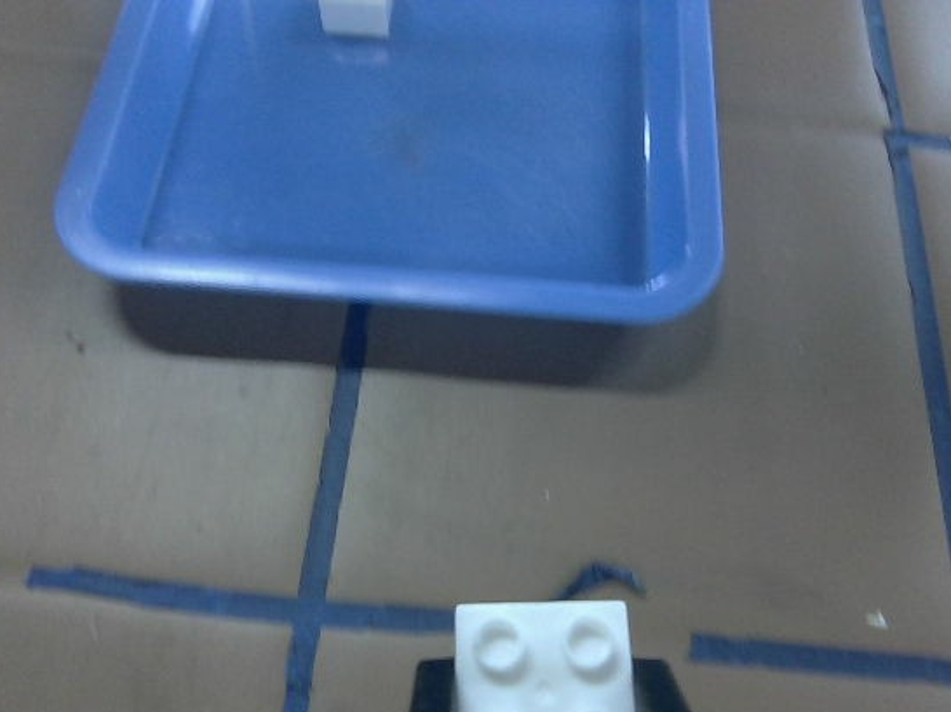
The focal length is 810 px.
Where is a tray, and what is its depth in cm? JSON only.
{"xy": [392, 277], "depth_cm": 30.8}
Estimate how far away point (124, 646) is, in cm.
28.2
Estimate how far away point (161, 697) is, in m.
0.28
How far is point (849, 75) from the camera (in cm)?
40.4
